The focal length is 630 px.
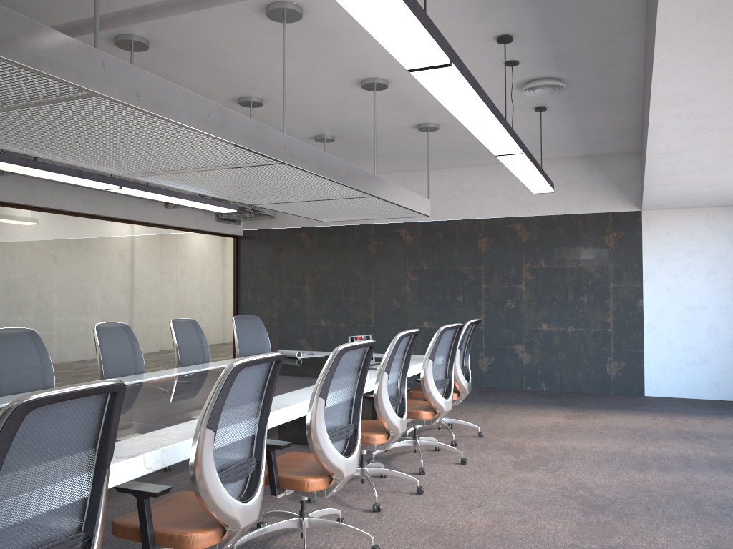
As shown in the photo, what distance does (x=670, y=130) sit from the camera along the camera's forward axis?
4.43 meters

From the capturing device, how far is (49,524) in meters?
1.87

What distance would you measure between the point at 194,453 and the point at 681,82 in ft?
10.1

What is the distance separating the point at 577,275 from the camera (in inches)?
356

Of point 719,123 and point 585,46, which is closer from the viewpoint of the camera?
point 719,123

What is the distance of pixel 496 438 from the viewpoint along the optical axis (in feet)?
20.2

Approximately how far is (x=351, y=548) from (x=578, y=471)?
2306mm

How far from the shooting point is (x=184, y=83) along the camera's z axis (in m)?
5.86

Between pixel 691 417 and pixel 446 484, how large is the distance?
12.9 feet

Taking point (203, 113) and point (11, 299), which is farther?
point (11, 299)

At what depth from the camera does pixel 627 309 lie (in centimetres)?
877

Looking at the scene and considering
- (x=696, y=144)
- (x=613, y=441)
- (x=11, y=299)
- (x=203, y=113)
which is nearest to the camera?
(x=203, y=113)

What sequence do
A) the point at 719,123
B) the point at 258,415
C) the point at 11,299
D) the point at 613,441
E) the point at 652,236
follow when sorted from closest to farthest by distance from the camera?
the point at 258,415 < the point at 719,123 < the point at 613,441 < the point at 11,299 < the point at 652,236

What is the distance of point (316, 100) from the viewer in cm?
637

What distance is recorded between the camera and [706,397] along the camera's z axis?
329 inches

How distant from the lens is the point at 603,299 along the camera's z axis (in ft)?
29.2

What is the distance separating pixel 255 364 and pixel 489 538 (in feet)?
6.46

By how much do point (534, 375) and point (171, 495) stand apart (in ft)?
23.3

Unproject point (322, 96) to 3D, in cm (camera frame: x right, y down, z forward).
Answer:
(-43, -175, 626)

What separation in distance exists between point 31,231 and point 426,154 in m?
5.12

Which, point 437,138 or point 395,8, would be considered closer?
point 395,8

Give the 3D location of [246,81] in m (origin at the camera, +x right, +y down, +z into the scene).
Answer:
(-1.09, -1.77, 5.79)

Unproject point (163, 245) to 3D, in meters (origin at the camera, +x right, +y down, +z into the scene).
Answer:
(-3.05, -0.44, 9.55)
